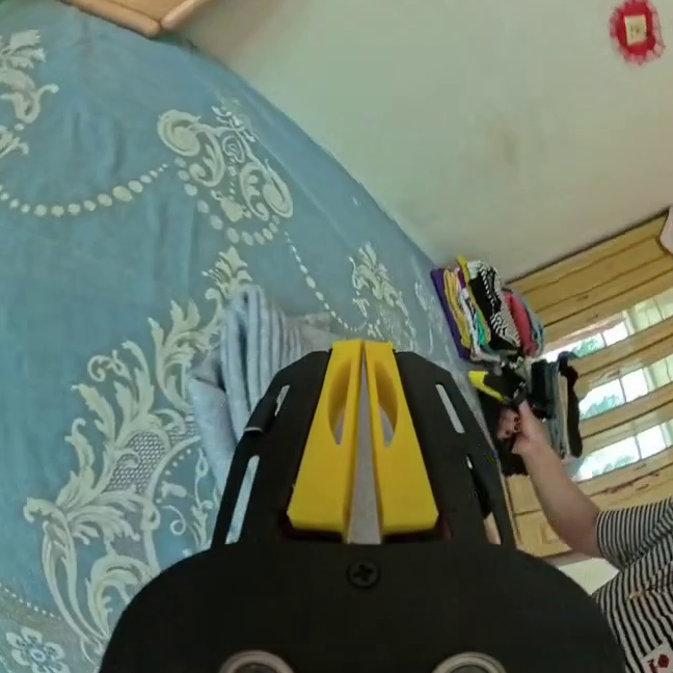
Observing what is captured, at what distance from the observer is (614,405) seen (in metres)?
1.208

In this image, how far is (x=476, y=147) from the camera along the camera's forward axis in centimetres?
75.9

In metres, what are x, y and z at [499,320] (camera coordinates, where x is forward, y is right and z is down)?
(0.999, 0.615, -0.068)

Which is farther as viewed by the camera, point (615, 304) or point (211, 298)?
point (615, 304)

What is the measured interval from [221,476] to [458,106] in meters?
0.952

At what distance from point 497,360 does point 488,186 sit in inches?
29.00

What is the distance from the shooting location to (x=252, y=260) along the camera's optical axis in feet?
1.119

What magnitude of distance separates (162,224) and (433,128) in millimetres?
789

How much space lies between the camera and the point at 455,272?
1.136 metres

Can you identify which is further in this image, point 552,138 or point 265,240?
point 552,138

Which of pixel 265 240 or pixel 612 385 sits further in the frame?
pixel 612 385

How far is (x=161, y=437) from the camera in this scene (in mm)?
183

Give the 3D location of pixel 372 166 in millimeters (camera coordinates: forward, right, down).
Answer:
(793, 99, -513)

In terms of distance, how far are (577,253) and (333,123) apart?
1779 millimetres

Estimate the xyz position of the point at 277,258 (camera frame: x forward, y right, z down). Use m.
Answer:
(0.382, -0.079, -0.105)

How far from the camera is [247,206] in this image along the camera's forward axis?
368 millimetres

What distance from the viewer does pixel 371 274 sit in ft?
2.060

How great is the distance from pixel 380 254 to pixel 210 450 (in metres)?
0.642

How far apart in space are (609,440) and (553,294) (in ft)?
3.268

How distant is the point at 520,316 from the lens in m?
1.226

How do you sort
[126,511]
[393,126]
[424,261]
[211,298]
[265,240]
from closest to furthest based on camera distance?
[126,511] → [211,298] → [265,240] → [393,126] → [424,261]

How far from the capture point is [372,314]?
0.554m

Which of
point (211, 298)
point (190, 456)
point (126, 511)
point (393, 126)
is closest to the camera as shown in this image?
point (126, 511)
